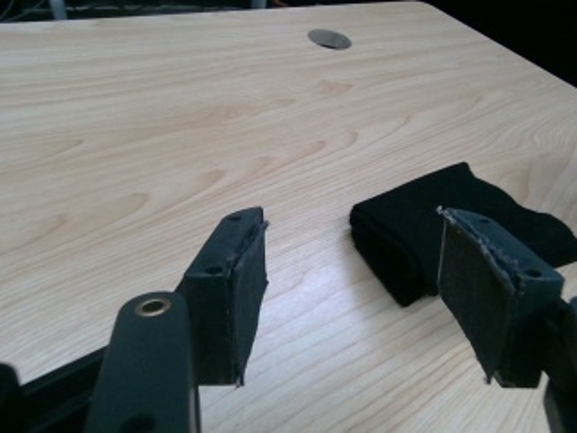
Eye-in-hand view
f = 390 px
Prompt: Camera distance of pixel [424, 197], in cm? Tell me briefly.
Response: Pixel [424, 197] appears at a camera distance of 22.7 cm.

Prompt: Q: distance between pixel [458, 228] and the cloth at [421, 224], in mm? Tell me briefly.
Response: The vector from pixel [458, 228] to the cloth at [421, 224] has a length of 124 mm.

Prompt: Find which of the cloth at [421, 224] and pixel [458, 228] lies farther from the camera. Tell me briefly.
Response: Comparing pixel [458, 228] and the cloth at [421, 224], the more distant object is the cloth at [421, 224].

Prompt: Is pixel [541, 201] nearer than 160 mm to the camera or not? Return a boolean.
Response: false

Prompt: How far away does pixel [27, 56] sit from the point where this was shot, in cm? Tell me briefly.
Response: The camera sees pixel [27, 56] at a depth of 31.6 cm.

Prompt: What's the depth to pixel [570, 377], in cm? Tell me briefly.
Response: The camera is separated from pixel [570, 377] by 6.1 cm.

